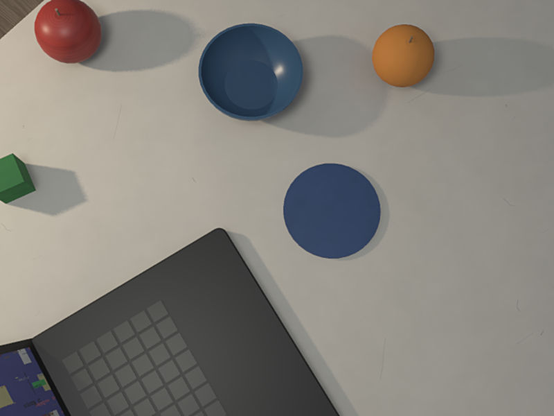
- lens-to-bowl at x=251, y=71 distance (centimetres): 70
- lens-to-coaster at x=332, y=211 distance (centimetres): 67
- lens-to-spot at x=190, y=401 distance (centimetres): 61
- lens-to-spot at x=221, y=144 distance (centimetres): 68
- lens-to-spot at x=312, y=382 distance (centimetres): 62
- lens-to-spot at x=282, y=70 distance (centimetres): 70
